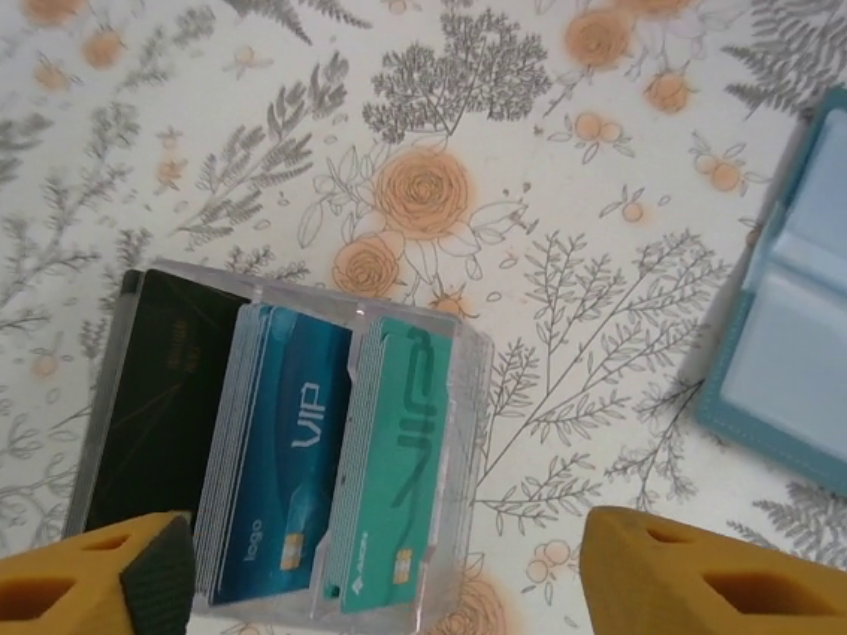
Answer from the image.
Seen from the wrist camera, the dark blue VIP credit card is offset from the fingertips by 1.1 inches left.
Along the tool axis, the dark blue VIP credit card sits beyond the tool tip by 3.4 inches.
